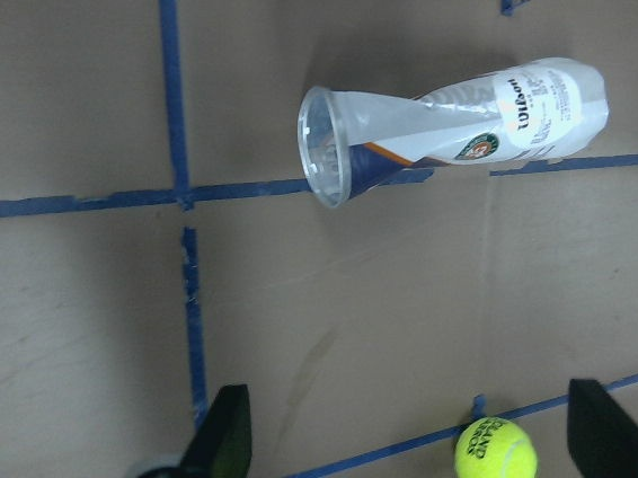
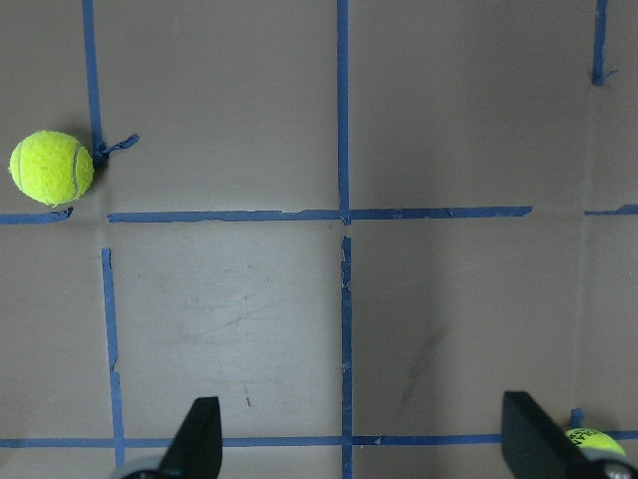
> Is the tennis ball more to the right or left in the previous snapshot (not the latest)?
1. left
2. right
2
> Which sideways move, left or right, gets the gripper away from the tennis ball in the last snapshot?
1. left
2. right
2
